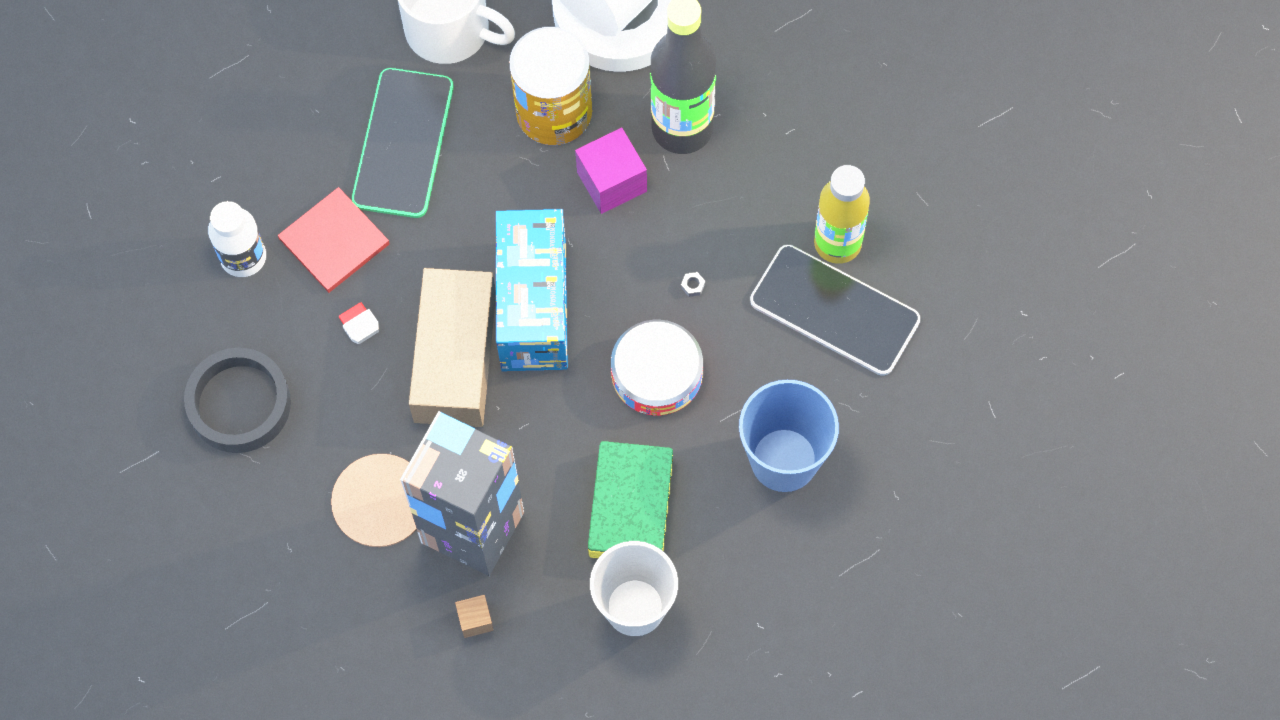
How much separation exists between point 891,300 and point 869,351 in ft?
0.18

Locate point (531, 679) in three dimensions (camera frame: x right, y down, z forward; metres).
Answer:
(-0.097, 0.285, 2.216)

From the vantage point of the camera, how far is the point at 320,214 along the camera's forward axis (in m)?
2.37

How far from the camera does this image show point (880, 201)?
7.795 feet

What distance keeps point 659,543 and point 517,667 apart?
0.17 meters

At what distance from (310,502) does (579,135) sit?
44.1 cm

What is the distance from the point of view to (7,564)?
7.409 ft

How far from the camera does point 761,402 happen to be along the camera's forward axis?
2227 mm

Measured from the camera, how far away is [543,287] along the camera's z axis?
7.434 feet

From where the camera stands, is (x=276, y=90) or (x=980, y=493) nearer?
(x=980, y=493)

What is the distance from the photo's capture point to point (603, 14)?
232.5 centimetres

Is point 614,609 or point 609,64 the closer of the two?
point 614,609

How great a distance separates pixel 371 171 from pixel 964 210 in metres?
0.57

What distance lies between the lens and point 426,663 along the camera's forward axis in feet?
7.29

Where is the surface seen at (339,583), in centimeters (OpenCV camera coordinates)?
(-27.2, 20.2, 224.9)

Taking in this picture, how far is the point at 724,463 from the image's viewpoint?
228.5 cm
